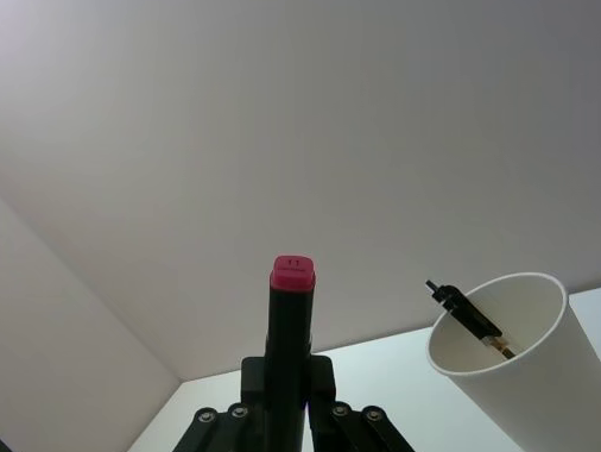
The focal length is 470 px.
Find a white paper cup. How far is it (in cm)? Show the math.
Location: (551, 397)
Edge pixels: (499, 426), (584, 334)
Size in pixels = √((584 - 499)² + (426 - 334)²) = 125 px
Real size ≈ 7.1 cm
Depth = focal length · real size / size in pixels = 470 · 7.1 / 125 = 26.7 cm
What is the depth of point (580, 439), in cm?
26.6
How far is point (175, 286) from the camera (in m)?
0.800
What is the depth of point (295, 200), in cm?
53.6
